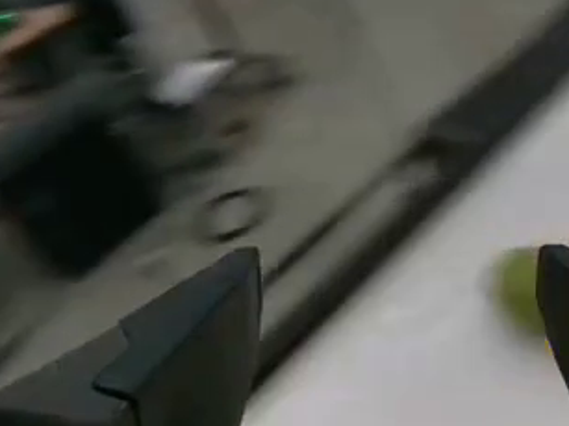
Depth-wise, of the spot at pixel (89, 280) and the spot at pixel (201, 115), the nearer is the spot at pixel (89, 280).
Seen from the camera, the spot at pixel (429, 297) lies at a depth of 0.41 m.
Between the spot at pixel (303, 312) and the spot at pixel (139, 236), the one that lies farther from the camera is the spot at pixel (139, 236).
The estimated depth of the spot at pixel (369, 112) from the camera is 2.38 m.
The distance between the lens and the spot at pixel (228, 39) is 3.17 m.
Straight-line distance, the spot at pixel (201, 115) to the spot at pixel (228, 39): 0.45 m.
